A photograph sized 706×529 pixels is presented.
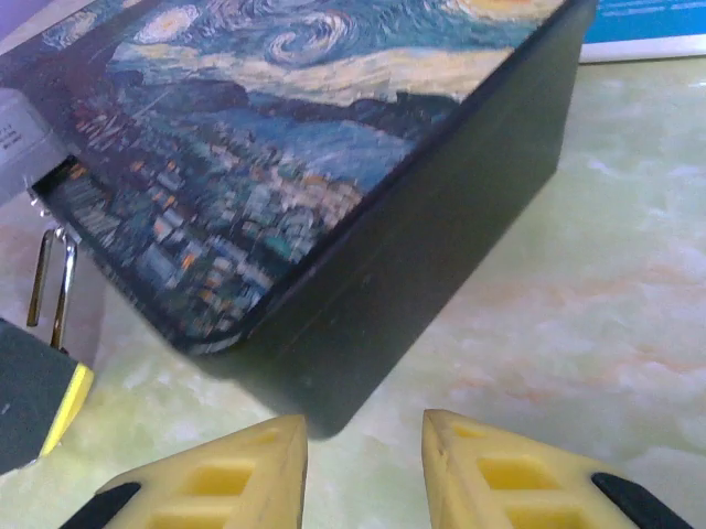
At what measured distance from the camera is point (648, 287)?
0.162 meters

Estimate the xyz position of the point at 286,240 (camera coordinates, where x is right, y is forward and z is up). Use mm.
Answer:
(-16, 101, 6)

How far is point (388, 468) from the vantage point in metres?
0.147

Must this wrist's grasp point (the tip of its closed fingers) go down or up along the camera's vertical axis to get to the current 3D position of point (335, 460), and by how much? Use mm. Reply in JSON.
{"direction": "down", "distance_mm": 33}

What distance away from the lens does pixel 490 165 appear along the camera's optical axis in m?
0.142

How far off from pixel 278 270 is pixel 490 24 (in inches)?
4.11

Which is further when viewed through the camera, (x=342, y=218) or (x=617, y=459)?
(x=617, y=459)

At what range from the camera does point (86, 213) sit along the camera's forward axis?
125mm

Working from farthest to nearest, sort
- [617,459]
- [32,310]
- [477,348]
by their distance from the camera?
[32,310], [477,348], [617,459]

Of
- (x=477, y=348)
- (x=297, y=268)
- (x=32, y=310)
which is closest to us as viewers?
(x=297, y=268)

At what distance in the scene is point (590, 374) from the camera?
0.490ft

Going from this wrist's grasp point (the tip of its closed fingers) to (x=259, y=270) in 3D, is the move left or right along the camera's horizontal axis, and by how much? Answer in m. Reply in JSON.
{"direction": "left", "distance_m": 0.024}

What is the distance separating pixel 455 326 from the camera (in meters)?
0.171

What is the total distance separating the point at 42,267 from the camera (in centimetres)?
24.4

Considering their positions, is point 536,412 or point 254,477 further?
point 536,412

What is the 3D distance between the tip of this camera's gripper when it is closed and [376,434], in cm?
6.6

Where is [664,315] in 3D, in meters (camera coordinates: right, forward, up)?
(0.112, 0.155, -0.018)

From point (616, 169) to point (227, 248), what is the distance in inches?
7.17

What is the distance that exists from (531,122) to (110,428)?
20.6 cm

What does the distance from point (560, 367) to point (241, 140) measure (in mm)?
133

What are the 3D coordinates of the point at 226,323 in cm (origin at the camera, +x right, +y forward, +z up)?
(-2.7, 9.1, -1.2)

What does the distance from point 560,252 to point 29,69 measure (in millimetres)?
256

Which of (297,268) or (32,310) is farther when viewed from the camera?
(32,310)

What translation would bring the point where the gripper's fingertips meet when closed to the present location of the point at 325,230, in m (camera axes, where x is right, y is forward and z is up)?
(-0.009, 0.008, 0.044)

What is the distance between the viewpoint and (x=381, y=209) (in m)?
0.104

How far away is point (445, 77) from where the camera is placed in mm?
122

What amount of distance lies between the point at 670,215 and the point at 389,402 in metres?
0.140
